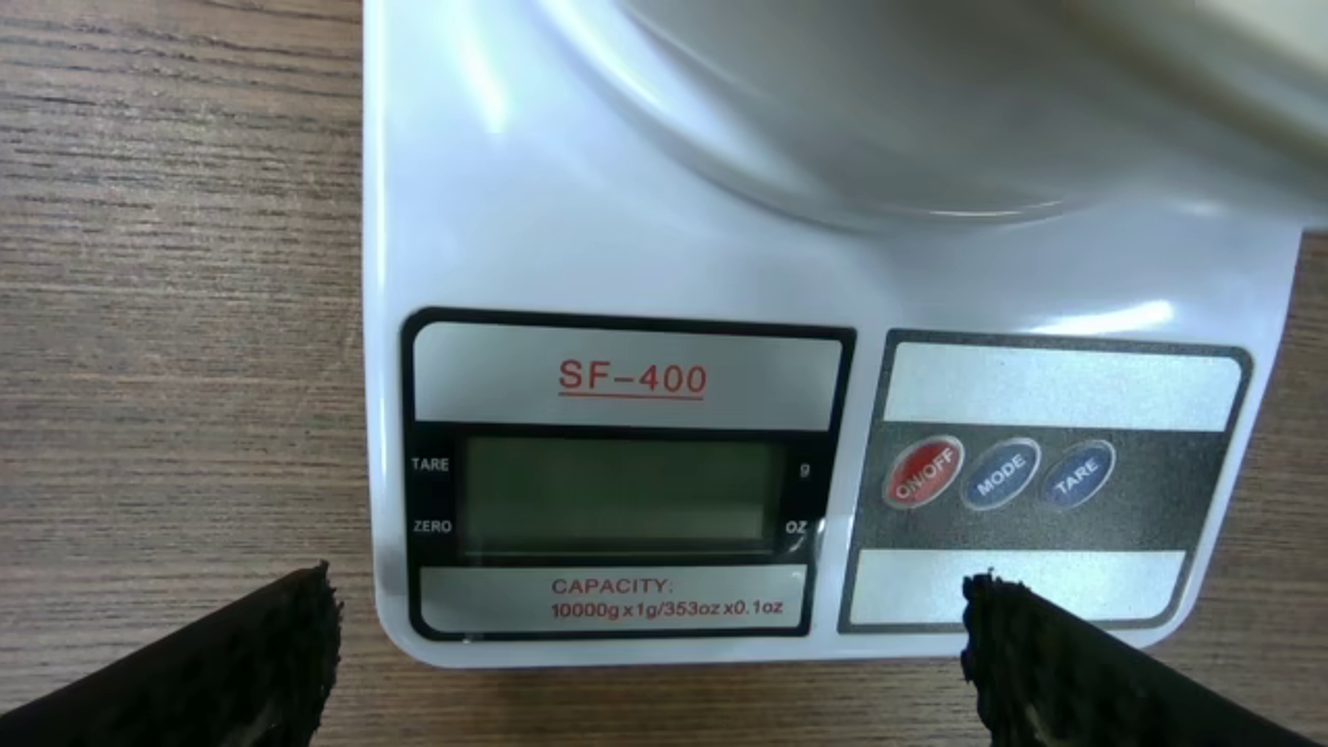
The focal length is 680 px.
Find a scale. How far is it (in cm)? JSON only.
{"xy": [621, 229], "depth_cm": 9.7}
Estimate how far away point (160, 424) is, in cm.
11.5
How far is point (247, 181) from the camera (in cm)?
11.1
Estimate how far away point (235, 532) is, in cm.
12.0
